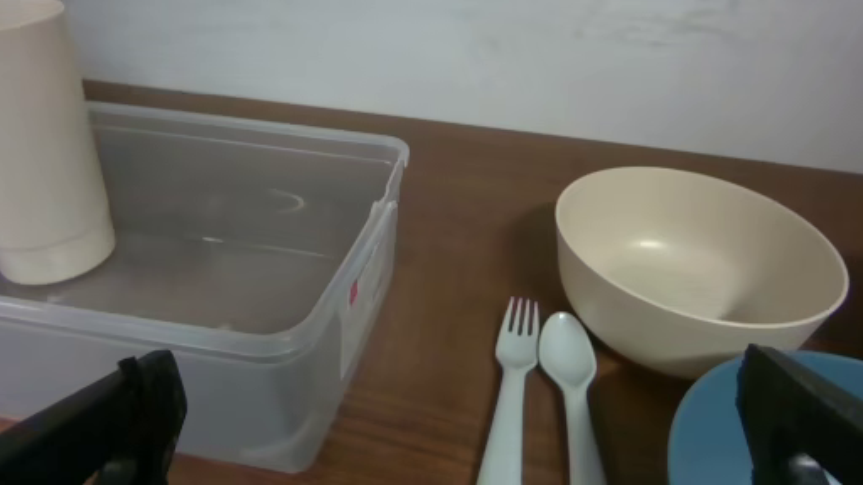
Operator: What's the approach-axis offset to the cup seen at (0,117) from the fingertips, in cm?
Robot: 21.4 centimeters
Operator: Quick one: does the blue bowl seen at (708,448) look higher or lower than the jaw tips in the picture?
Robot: Lower
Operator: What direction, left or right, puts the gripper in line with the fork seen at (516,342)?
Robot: Right
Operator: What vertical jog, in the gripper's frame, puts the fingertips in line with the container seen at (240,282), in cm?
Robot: Down: 14.8 centimeters
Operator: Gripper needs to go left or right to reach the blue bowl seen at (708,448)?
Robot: Right
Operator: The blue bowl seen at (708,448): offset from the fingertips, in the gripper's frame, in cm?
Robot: Right: 10.9 centimeters, down: 12.5 centimeters, forward: 8.9 centimeters
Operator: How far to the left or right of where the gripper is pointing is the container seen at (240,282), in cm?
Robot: Left: 14.3 centimeters
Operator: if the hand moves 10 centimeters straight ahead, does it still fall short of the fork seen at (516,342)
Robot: Yes
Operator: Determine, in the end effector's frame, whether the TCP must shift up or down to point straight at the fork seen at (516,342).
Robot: Down
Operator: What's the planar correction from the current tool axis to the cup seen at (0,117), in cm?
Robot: Left: 24.9 centimeters, down: 2.2 centimeters
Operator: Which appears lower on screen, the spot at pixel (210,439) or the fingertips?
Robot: The spot at pixel (210,439)
